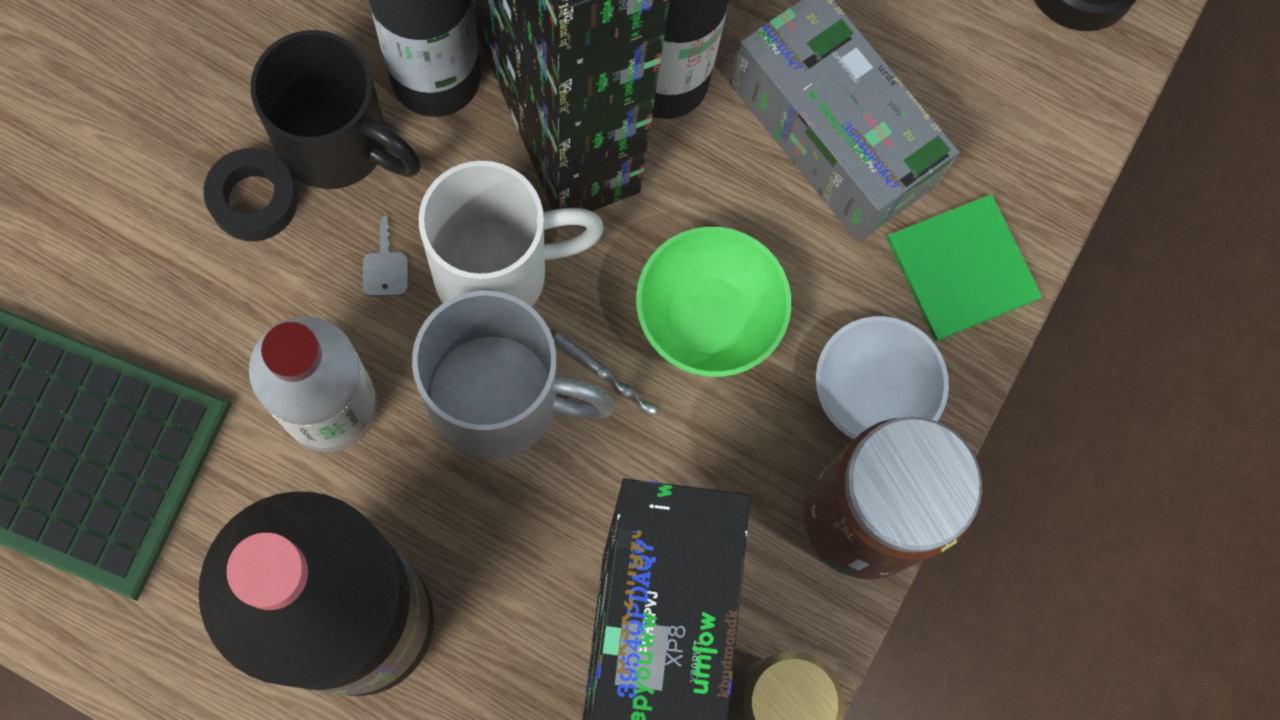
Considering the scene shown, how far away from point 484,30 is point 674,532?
441 mm

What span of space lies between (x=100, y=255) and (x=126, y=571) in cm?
20.4

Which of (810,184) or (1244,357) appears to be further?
(1244,357)

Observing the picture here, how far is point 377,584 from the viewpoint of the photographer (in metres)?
0.686

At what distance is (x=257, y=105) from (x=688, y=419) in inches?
12.74

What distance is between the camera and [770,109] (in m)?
0.979

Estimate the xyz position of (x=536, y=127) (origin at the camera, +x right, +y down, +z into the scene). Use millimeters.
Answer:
(-62, -138, 910)

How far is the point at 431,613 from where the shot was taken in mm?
906

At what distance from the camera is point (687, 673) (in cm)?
63.2

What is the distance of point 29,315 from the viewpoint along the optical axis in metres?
0.954

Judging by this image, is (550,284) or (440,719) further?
(550,284)

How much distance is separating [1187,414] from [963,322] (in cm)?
79.7

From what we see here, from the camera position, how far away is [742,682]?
0.818 meters

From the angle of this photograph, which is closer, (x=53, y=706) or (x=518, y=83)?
(x=518, y=83)

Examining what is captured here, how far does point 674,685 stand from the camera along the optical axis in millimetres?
631

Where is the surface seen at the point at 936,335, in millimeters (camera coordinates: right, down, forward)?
(189, -16, 975)

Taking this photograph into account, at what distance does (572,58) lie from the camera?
2.452ft
